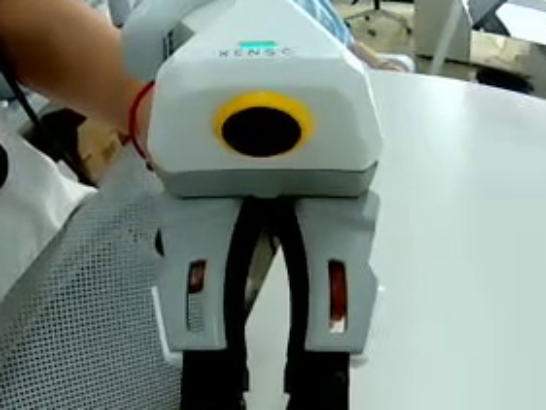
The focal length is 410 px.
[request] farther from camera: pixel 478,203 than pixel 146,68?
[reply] yes
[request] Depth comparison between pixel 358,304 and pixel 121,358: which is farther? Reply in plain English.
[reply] pixel 121,358
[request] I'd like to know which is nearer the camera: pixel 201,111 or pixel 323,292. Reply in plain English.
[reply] pixel 201,111
